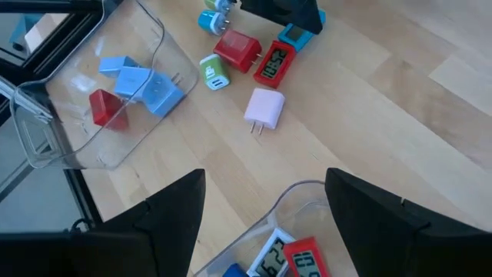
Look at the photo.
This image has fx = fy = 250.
Q: Based on the photo, is the small red-framed digital clock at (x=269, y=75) narrow enough to grip with fingers that open to 49 millimeters? Reply YES or NO.
A: YES
Q: Is the small red-framed digital clock to the left or right of the blue rectangular block at (x=111, y=64) in the image?
A: right
Q: which way does the blue rectangular block at (x=111, y=64) need to move to get to the red block at (x=238, y=48)? left or right?
A: right
